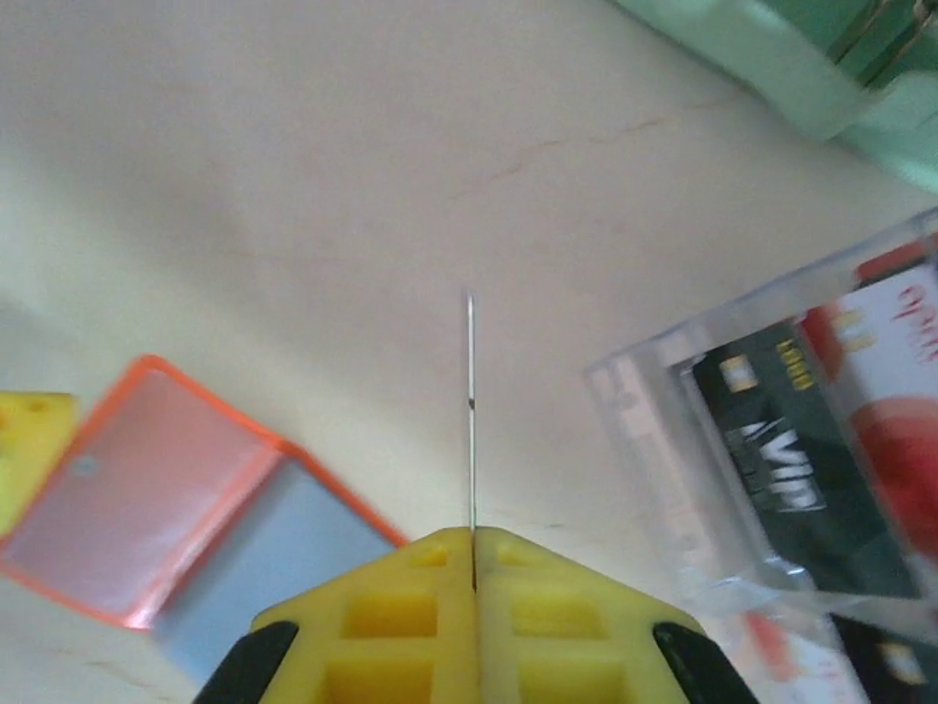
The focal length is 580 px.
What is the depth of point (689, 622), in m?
0.06
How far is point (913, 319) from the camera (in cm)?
14.9
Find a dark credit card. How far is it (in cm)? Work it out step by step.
Location: (822, 519)
Opposite edges: (735, 340), (858, 593)
Size in pixels = √((858 - 735)² + (593 - 340)²) = 281 px
Physical size ≈ 8.6 cm
Depth = focal length × physical size / size in pixels = 580 × 8.6 / 281 = 17.8 cm
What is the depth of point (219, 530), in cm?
24.8
